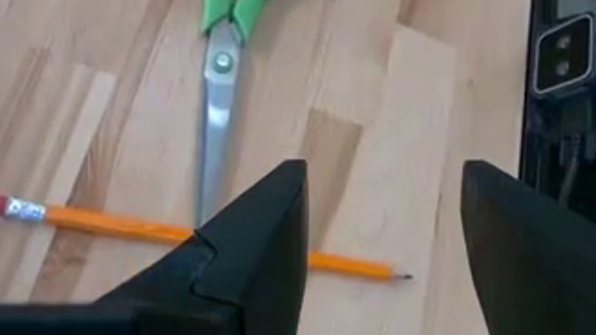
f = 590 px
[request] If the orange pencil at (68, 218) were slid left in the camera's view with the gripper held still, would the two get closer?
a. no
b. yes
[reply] a.
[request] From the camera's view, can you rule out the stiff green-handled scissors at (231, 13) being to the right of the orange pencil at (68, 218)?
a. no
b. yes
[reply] a.
